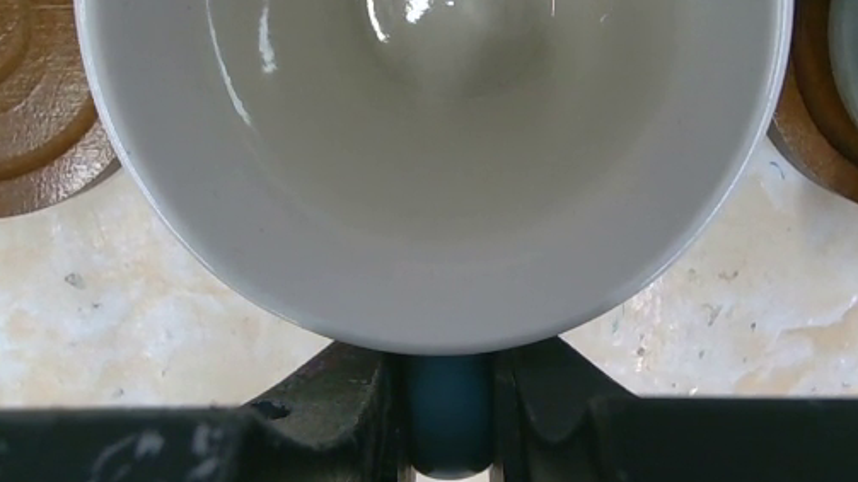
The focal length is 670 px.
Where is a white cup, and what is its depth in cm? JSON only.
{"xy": [435, 36], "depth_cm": 12.6}
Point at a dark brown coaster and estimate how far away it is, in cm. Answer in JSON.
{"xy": [19, 142], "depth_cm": 18.1}
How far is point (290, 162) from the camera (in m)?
0.103
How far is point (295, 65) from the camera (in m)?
0.112
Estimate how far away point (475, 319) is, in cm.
8.9
